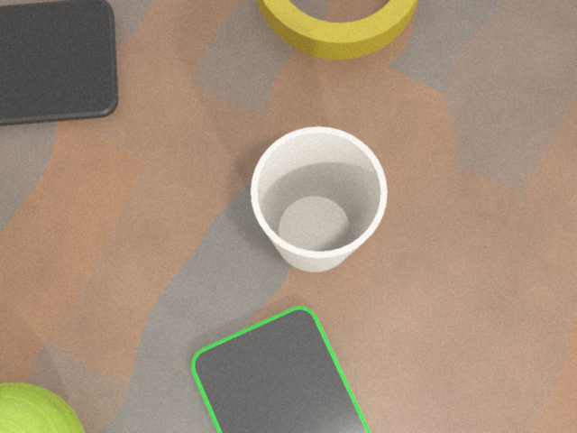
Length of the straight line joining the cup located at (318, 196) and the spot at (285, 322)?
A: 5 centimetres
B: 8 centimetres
B: 8 centimetres

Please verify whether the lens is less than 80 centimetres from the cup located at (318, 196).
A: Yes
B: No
A: Yes

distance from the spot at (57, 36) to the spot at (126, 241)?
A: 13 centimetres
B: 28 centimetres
A: 13 centimetres

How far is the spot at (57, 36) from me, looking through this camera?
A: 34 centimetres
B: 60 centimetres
B: 60 centimetres

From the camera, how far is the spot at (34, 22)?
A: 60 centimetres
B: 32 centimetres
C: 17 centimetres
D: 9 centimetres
A: 60 centimetres

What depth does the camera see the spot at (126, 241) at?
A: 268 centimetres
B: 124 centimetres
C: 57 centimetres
C: 57 centimetres

